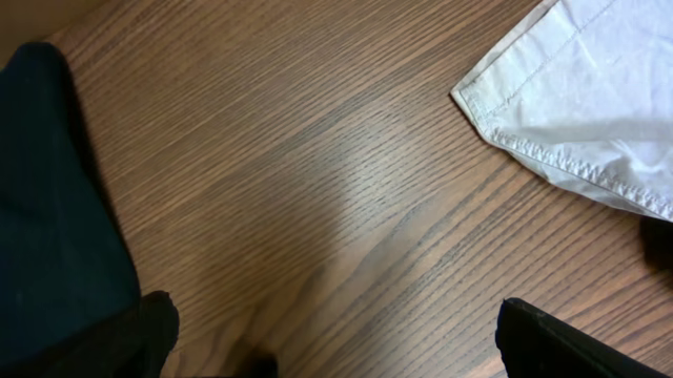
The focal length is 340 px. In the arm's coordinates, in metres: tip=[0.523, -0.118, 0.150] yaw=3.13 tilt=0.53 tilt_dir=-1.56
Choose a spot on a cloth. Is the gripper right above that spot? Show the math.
Cloth: pixel (564, 96)
Spot straight below the gripper: (339, 251)
Offset right in the picture ~ 0.165 m
Offset up in the picture ~ 0.115 m
Picture right, in the arm's axes = (cos(yaw), sin(yaw)) = (cos(3.13), sin(3.13)) = (-1.000, 0.012)
Picture up, in the arm's axes = (-sin(yaw), cos(yaw)) = (-0.012, -1.000)
Move = offset right * picture right + offset up * picture up = 0.165 * (-1.000, 0.012) + 0.115 * (-0.012, -1.000) = (-0.166, -0.113) m
Goal = tip + move = (0.523, -0.118) + (-0.166, -0.113) = (0.357, -0.231) m
Length of the move = sqrt((-0.166)**2 + (-0.113)**2) = 0.201 m
Lined up (within 0.02 m)? 0.201 >= 0.02, so no
